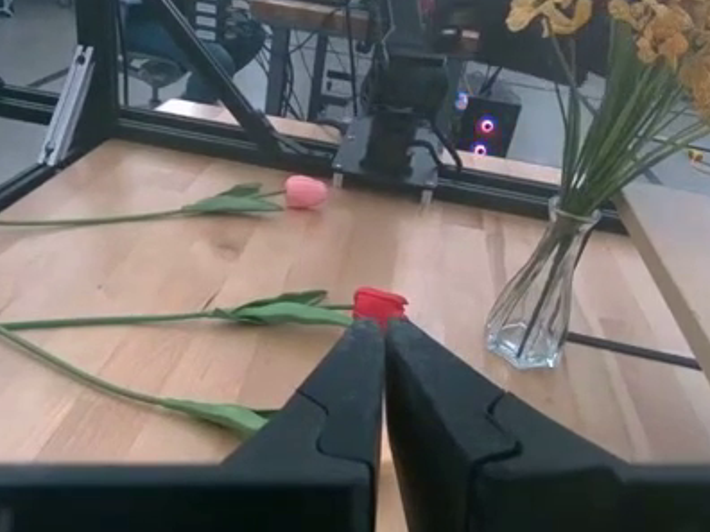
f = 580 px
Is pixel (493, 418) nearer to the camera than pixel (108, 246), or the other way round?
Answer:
pixel (493, 418)
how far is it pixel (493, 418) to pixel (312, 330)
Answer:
0.390 meters
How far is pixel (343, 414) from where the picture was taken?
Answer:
0.069 meters
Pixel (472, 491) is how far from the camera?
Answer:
0.064 meters
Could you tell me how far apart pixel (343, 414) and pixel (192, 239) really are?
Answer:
0.500 meters
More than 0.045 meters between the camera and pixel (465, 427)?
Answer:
yes
